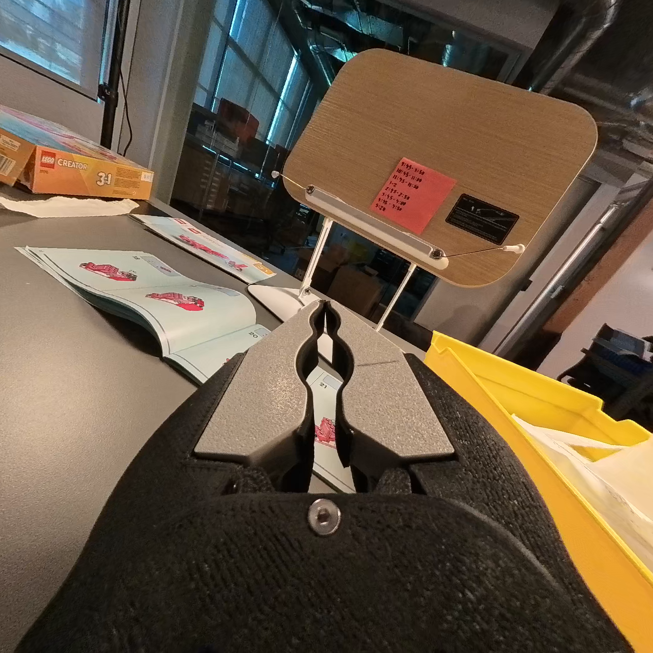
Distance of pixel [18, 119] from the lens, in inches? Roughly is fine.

Maybe 16 inches.

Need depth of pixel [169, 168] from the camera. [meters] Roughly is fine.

The camera is 3.14 meters from pixel [169, 168].

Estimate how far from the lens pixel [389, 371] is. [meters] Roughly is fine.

Roughly 0.09 meters.

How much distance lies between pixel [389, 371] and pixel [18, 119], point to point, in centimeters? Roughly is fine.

Around 65 centimeters.

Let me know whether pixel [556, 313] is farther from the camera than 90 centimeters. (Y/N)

Y

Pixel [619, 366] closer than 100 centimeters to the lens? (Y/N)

N

